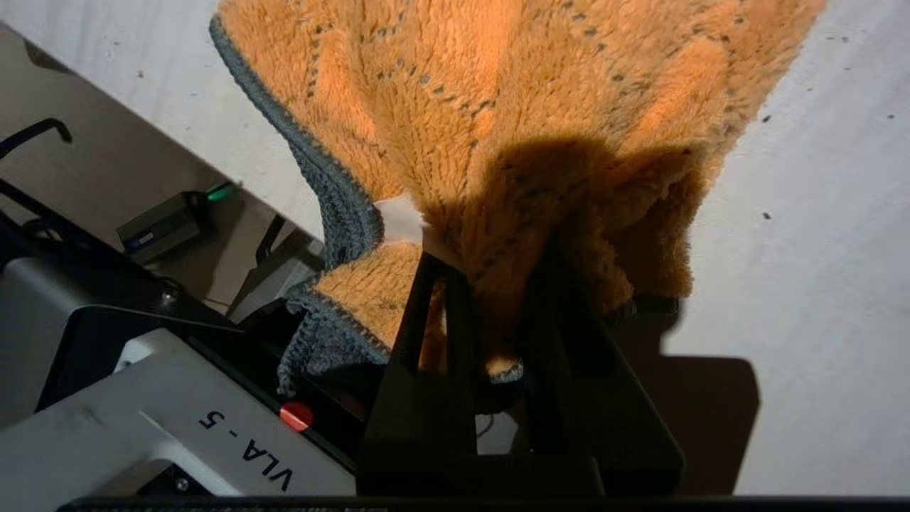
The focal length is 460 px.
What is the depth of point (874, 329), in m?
0.122
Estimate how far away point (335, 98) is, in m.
0.119
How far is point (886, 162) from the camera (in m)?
0.116
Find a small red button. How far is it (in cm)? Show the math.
Position in the image: (296, 416)
Edge pixels: (283, 404), (312, 426)
Apparent size = sqrt((312 - 283)**2 + (426 - 404)**2) = 36 px
True size ~ 2.3 cm
Distance from the camera = focal length * true size / apparent size = 460 * 2.3 / 36 = 29.4 cm
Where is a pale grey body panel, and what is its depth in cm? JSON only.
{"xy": [143, 427], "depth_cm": 22.6}
